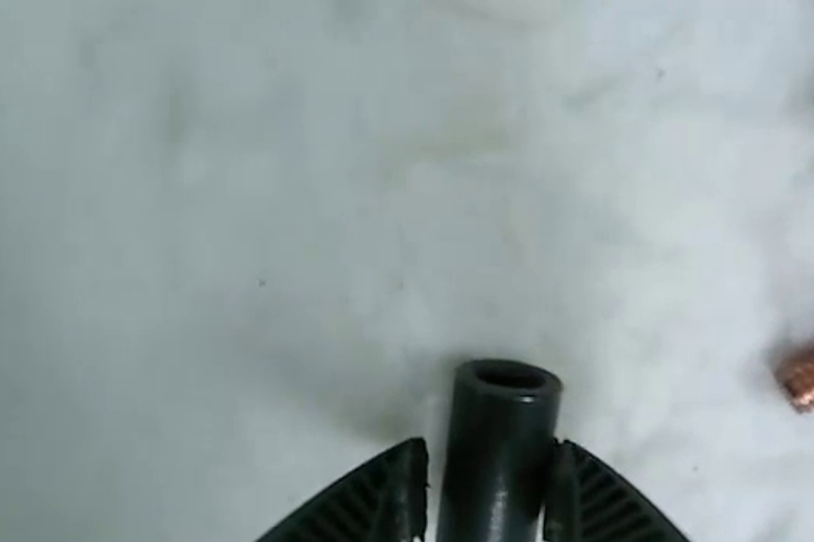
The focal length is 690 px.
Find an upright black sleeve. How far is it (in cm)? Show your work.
Pixel: (495, 467)
Edge pixels: (444, 463), (549, 476)
Apparent size = √((549 - 444)² + (476 - 463)²) = 106 px
Physical size ≈ 1.9 cm
Distance = focal length · physical size / apparent size = 690 · 1.9 / 106 = 12.4 cm
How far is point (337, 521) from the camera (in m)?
0.106
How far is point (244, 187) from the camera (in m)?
0.125
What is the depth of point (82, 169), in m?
0.122
